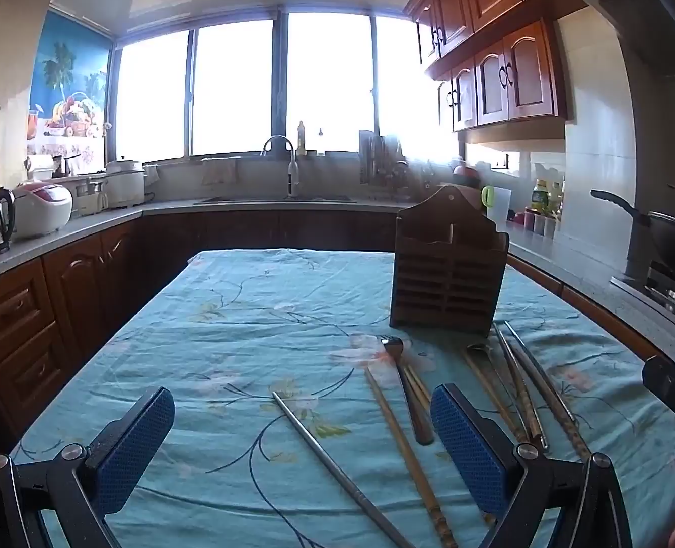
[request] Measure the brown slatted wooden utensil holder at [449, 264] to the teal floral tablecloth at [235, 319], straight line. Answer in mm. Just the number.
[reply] 281
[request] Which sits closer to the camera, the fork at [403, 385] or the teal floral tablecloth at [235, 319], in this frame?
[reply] fork
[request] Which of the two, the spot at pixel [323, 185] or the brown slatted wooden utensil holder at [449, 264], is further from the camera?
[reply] spot at pixel [323, 185]
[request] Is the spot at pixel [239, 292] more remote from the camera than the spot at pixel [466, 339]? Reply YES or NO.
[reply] YES
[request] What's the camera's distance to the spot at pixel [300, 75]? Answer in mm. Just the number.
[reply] 1855
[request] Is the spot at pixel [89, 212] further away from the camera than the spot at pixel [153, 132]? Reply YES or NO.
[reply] NO
